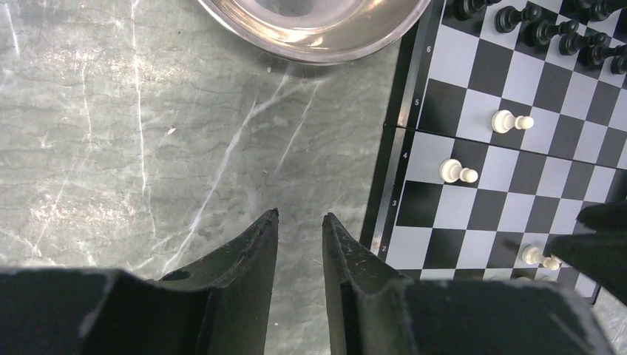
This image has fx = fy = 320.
What forward advance puts the fingertips level with the board at pixel (473, 208)? A rough figure will do. Answer in a sentence. The fingertips would come level with the board at pixel (473, 208) after a forward move of 2 inches.
How far must I translate sideways so my jaws align with the board at pixel (473, 208)? A rough figure will do. Answer in a sentence. The lateral move that lines the hand up with the board at pixel (473, 208) is 5 inches right.
